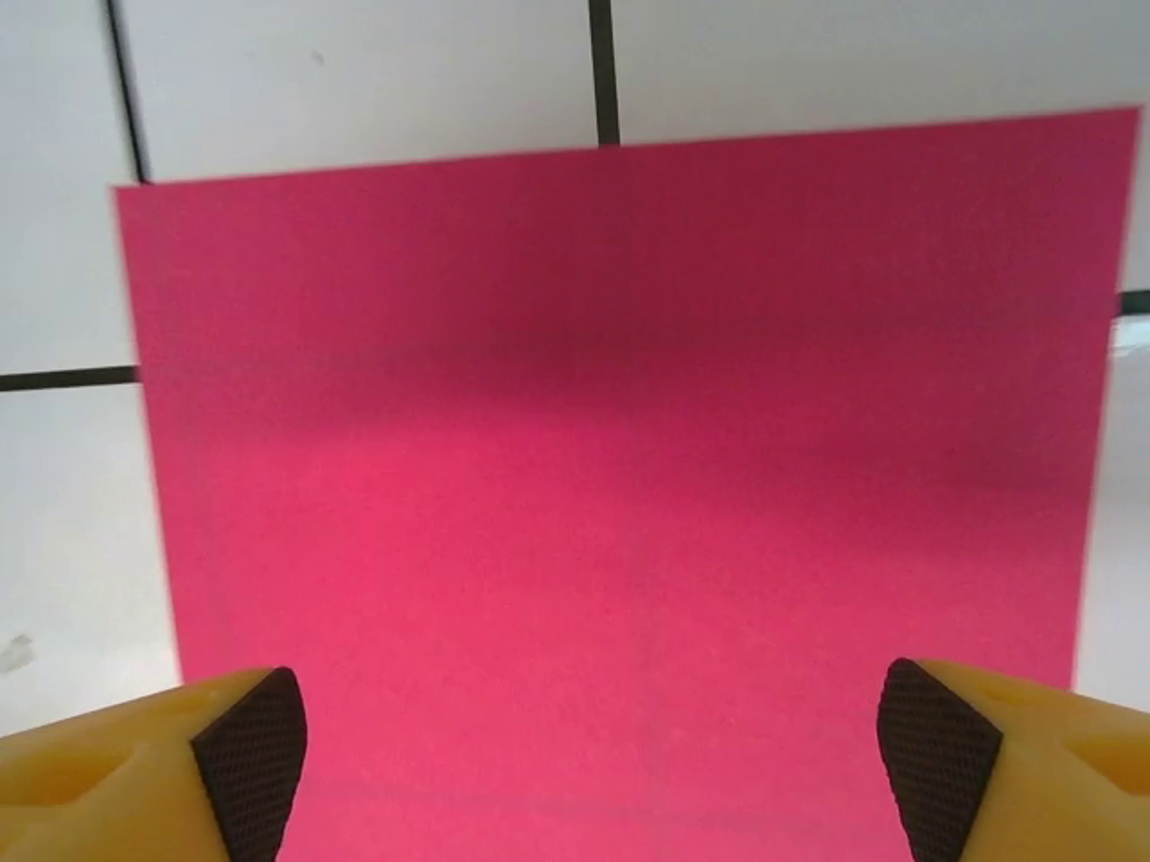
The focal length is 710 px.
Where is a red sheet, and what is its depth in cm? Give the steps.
Pixel: (588, 462)
Endpoints: (168, 548), (1089, 478)
Size in the image = √((1089 − 168)² + (548 − 478)²) = 924 px
Actual size ≈ 18.9 cm
Distance from the camera = focal length × actual size / size in the image = 710 × 18.9 / 924 = 14.5 cm
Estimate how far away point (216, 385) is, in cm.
15.4
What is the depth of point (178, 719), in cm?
7.5
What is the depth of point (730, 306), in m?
0.127
